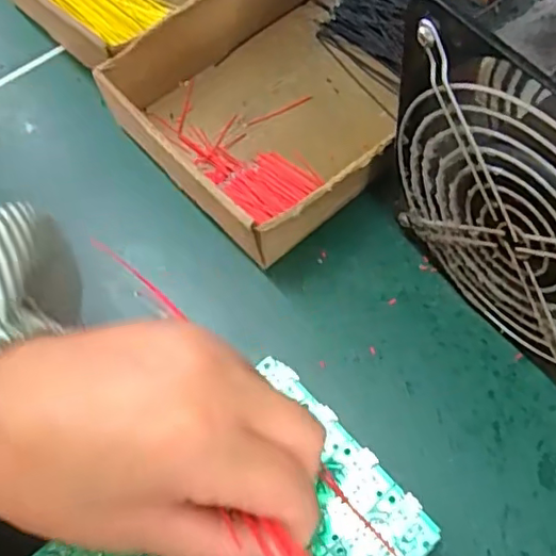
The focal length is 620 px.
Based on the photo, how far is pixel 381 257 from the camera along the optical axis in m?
0.338

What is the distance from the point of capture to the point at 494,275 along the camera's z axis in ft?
0.914

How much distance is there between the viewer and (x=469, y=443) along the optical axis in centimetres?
28.7

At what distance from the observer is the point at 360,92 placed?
15.29 inches

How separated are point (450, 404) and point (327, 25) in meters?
0.262

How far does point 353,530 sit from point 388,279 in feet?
0.456

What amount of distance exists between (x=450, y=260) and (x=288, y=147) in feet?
0.427

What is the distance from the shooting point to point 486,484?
10.91 inches

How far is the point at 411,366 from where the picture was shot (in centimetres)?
30.9

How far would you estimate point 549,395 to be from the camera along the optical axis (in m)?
0.291

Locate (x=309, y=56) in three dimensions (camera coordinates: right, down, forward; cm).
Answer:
(2.3, -14.2, 40.7)

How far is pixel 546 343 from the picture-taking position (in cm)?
27.4

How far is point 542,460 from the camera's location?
0.915 ft

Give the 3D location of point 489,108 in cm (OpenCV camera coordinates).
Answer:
(7.5, -5.9, 21.4)

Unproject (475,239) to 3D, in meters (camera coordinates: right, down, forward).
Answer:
(0.090, -0.017, 0.272)
